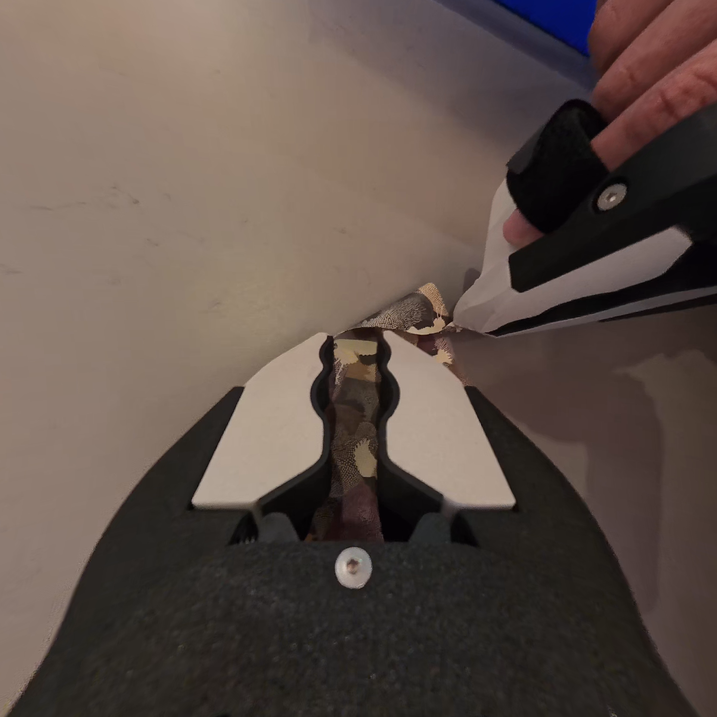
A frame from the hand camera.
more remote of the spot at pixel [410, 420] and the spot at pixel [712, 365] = spot at pixel [712, 365]
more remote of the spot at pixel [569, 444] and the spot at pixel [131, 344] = spot at pixel [569, 444]
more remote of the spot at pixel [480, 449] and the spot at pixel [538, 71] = spot at pixel [538, 71]
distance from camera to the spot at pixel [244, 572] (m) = 0.048
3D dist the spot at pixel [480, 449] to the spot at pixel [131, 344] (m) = 0.144
